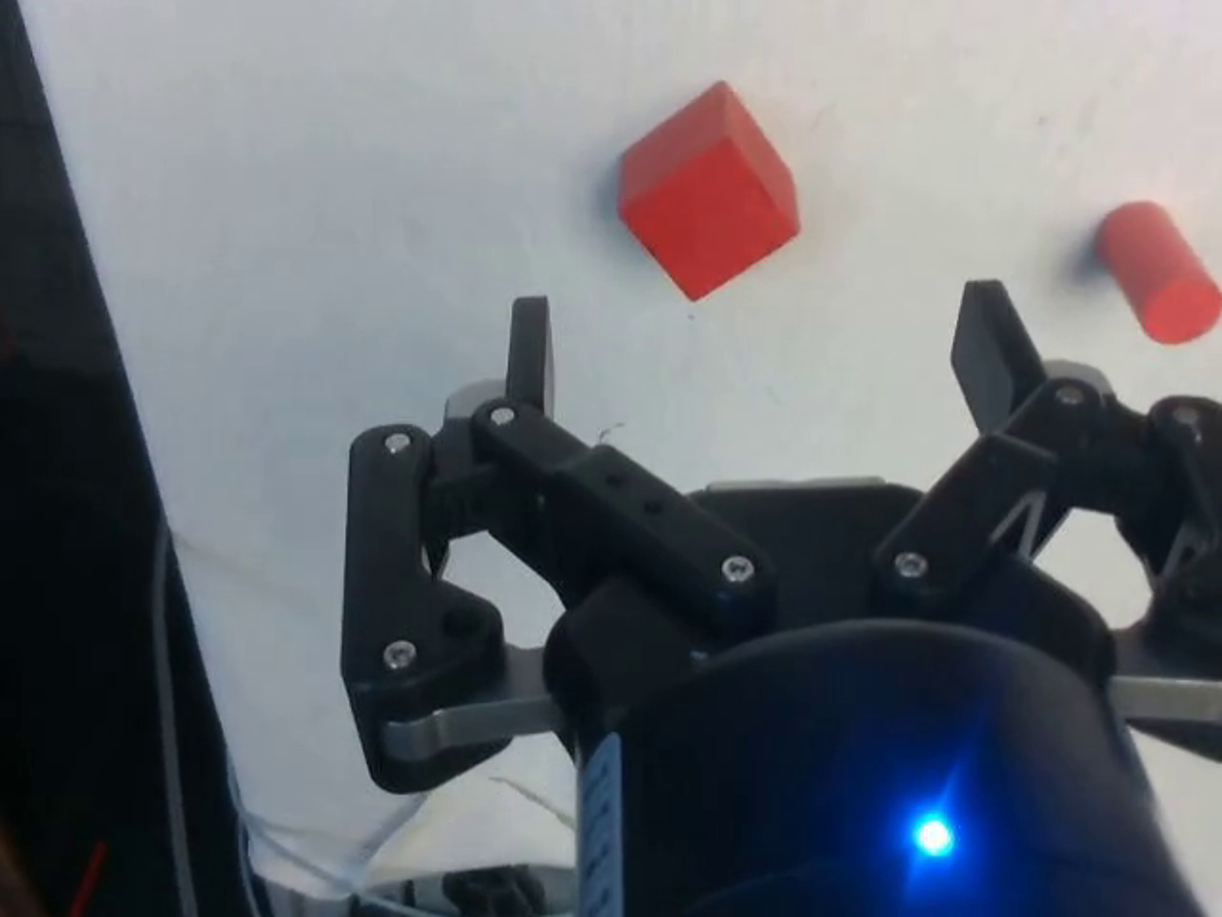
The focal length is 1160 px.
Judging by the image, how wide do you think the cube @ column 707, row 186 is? 6.3 cm
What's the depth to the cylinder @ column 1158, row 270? 42.9 cm
